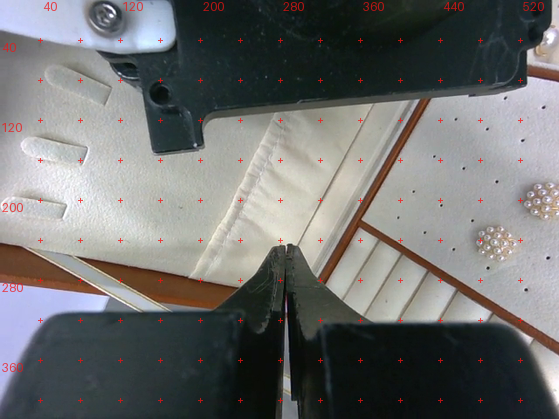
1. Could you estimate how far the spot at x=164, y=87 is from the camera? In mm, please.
Approx. 64 mm
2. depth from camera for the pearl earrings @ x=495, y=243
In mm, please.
Approx. 137 mm
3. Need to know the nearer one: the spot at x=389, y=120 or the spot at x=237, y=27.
The spot at x=237, y=27
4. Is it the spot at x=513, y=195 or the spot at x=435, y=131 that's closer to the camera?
The spot at x=513, y=195
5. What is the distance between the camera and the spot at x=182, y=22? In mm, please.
Approx. 60 mm
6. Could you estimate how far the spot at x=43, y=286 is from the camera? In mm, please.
Approx. 132 mm
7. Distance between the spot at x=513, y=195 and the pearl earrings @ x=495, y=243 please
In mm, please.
Approx. 20 mm
